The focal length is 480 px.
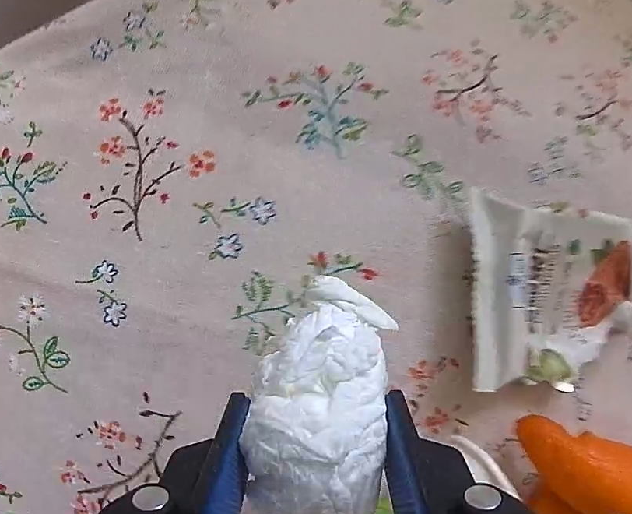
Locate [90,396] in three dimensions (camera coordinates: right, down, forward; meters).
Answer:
(-0.079, 0.048, 0.149)

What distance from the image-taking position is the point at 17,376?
0.14 metres

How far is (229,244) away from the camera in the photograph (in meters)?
0.17

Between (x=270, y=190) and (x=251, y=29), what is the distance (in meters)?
0.08

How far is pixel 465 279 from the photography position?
0.19 metres

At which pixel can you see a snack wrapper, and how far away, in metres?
(549, 298), 0.182 metres

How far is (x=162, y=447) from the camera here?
15.1 centimetres

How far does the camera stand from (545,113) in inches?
8.52

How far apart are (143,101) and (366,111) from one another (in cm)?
9.2

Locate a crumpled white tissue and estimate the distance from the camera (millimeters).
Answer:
[318,423], 104 millimeters

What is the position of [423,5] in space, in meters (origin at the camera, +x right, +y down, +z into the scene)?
(0.054, -0.129, 0.216)

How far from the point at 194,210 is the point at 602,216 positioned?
17.0 centimetres

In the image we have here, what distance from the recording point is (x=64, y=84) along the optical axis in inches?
6.72

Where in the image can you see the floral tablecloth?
(170, 124)

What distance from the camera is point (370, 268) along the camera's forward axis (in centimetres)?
18.0

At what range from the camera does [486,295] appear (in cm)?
17.0

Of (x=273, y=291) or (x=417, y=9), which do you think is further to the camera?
(x=417, y=9)

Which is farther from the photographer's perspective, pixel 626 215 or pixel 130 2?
pixel 626 215

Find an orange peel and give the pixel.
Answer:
[606, 476]

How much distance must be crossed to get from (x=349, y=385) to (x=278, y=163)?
0.321 feet

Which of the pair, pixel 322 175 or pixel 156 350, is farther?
pixel 322 175
